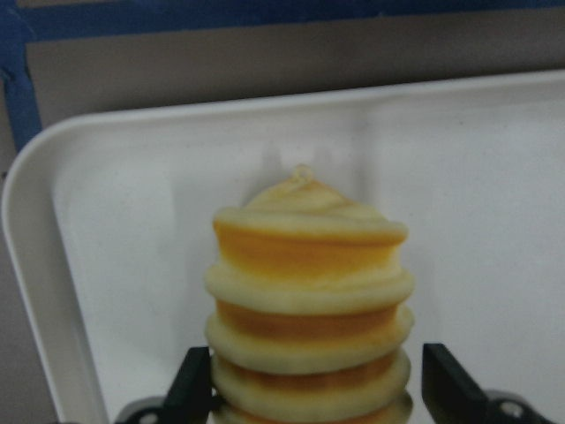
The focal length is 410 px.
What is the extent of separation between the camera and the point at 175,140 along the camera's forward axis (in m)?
0.135

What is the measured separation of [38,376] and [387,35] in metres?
0.179

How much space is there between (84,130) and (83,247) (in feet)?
0.139

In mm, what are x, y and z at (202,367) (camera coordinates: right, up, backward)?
(-27, -50, -134)

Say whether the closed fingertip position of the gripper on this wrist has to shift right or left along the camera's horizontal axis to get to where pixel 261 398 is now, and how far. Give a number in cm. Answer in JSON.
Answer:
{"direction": "left", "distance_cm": 1.8}

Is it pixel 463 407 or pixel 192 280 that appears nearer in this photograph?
pixel 463 407

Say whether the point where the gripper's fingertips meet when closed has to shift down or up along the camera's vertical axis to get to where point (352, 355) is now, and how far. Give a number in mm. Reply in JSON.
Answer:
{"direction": "up", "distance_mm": 17}

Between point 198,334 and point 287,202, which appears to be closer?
point 287,202

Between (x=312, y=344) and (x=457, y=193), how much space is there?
0.075 m

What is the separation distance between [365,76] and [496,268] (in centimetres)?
8.6

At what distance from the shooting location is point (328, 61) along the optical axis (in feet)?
0.435

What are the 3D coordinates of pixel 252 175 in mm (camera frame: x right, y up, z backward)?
(-11, 12, -140)

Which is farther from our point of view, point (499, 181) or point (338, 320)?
point (499, 181)

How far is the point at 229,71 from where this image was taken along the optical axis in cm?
13.2

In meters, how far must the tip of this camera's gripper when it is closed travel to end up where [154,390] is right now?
0.064

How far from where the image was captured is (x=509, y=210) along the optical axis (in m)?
0.147

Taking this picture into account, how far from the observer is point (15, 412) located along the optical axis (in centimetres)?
16.4

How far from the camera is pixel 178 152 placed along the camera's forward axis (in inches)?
5.37

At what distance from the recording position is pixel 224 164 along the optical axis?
0.138 metres

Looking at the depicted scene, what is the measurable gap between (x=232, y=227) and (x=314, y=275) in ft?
0.088

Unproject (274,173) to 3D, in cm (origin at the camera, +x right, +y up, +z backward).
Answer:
(-0.3, 1.3, -14.0)

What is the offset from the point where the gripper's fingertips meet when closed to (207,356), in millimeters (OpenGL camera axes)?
(-38, 8, 18)

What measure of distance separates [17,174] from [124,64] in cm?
4.8

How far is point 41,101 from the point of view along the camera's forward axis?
0.133 metres

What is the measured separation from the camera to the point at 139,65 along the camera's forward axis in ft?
0.430
